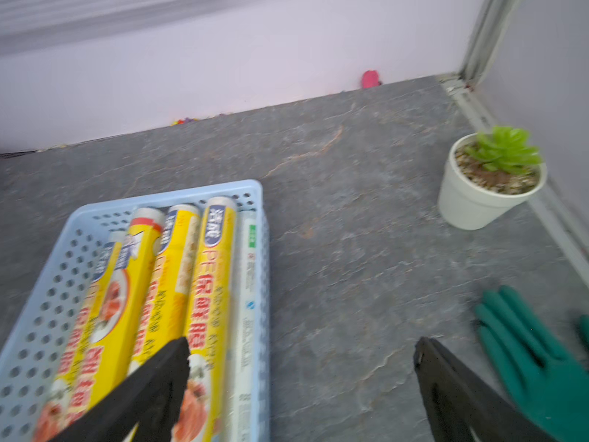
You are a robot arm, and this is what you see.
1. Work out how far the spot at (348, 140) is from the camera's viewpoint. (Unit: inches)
18 inches
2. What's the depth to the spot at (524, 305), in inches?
10 inches
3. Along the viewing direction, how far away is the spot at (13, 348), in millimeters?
250 millimeters
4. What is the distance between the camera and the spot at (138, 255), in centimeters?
28 centimeters
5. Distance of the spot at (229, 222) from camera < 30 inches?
yes
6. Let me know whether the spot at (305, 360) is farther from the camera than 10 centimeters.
yes
